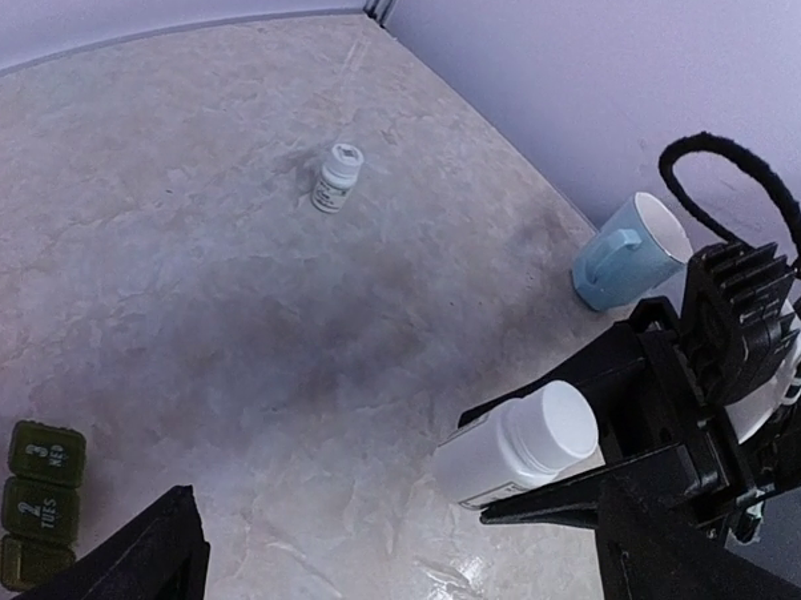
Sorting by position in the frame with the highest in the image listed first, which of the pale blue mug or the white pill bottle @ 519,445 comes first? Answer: the pale blue mug
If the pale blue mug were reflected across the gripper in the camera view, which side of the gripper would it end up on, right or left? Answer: left
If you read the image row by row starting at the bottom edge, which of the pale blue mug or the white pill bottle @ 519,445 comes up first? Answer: the white pill bottle
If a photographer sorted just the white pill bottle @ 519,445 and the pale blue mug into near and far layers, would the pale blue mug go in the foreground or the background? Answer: the background
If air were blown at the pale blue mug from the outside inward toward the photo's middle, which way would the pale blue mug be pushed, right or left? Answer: left
